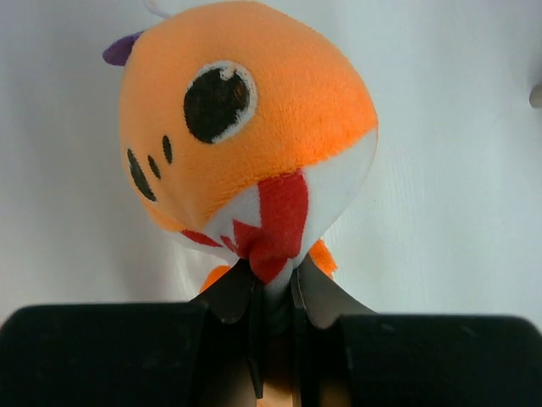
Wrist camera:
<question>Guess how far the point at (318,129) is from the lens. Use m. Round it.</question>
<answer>0.09 m from the camera.</answer>
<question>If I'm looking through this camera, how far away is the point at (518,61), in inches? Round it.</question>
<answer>Roughly 14 in from the viewpoint.</answer>
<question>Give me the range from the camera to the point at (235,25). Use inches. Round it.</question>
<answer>The point at (235,25) sits about 4 in away.</answer>
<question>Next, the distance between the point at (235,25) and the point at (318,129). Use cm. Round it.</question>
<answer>Straight line: 4 cm.</answer>
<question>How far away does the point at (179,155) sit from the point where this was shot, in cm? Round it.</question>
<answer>The point at (179,155) sits about 9 cm away.</answer>
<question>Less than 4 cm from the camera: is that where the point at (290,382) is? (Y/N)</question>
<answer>N</answer>
